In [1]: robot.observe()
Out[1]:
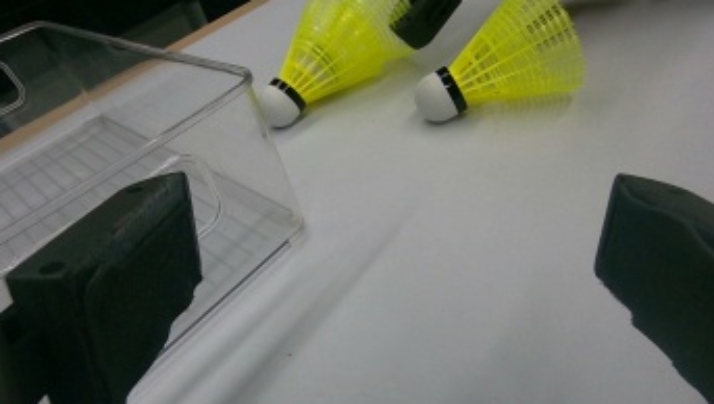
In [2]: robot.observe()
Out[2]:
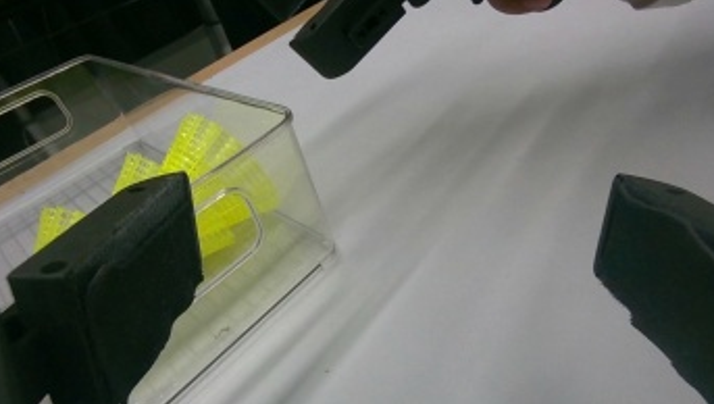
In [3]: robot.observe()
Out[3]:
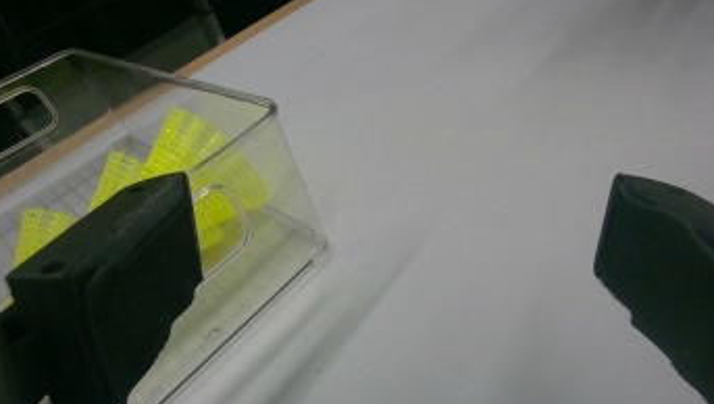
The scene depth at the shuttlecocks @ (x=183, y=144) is 208 mm.
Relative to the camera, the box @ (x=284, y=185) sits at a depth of 184 mm.
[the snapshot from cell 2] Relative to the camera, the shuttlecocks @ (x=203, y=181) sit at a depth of 155 mm.
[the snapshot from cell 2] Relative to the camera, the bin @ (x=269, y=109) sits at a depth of 189 mm.
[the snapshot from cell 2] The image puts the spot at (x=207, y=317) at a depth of 181 mm.
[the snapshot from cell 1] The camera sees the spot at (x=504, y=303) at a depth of 162 mm.
